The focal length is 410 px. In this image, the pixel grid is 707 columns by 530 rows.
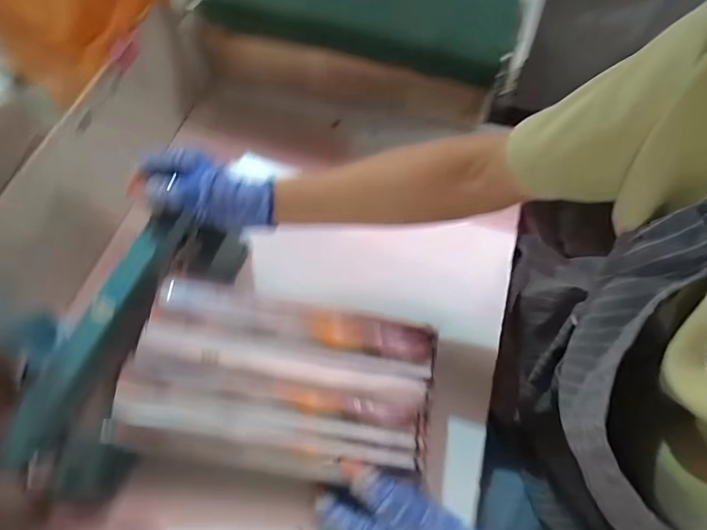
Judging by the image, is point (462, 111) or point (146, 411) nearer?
point (146, 411)

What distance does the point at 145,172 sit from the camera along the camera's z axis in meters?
0.385

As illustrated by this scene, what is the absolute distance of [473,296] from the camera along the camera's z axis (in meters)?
0.560

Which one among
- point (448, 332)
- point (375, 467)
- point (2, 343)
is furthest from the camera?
point (448, 332)

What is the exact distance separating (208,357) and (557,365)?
37.0cm

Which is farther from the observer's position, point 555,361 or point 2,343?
point 555,361

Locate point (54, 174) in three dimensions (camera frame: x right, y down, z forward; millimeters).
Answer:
(-343, -104, 476)

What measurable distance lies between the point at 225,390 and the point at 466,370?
0.254 m

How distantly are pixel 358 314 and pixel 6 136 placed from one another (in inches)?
42.16

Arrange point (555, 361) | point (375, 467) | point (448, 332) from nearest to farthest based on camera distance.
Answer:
point (375, 467), point (555, 361), point (448, 332)

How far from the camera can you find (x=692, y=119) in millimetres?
204

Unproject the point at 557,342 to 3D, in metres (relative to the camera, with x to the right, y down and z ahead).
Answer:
(0.237, 0.090, 0.482)

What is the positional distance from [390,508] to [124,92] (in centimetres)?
60.1

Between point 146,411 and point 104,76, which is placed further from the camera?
point 104,76

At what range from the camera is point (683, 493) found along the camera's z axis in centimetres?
20.7

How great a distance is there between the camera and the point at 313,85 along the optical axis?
587mm

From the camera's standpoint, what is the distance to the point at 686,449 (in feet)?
0.681

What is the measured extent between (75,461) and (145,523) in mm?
89

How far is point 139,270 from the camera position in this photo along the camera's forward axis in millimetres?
377

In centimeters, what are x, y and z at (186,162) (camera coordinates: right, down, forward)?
(-15.8, -9.7, 39.3)

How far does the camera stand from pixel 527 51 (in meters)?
0.455

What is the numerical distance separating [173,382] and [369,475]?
0.189 metres

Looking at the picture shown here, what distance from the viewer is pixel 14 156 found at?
1.015 m
